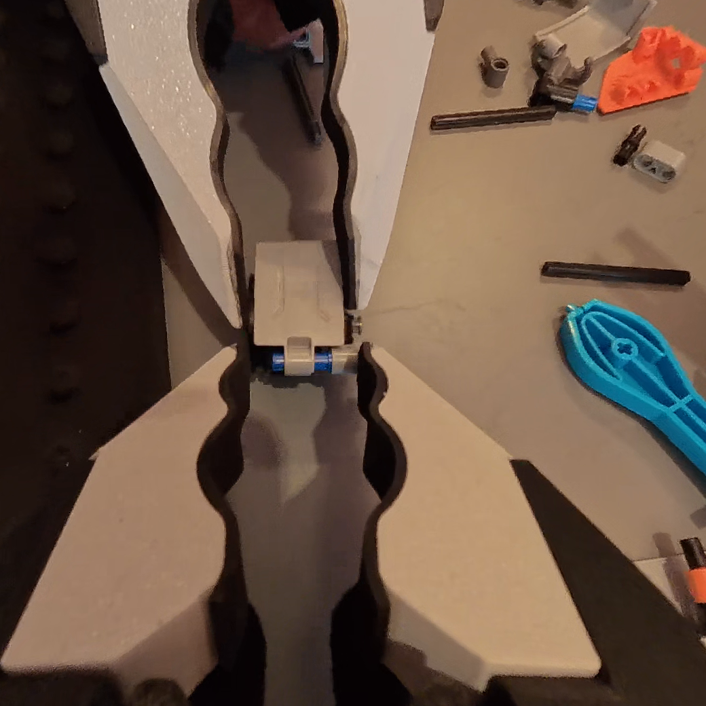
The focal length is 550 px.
In three-dimensional space, how far apart are the surface at (283, 508) and the surface at (243, 508)? Answer in centimetres.

1.2

camera to the surface at (395, 116) distance pls
Answer in centimetres.

13.3

quick check: the surface at (495, 238) or the surface at (45, 204) closer to cam?

surface at (45, 204)

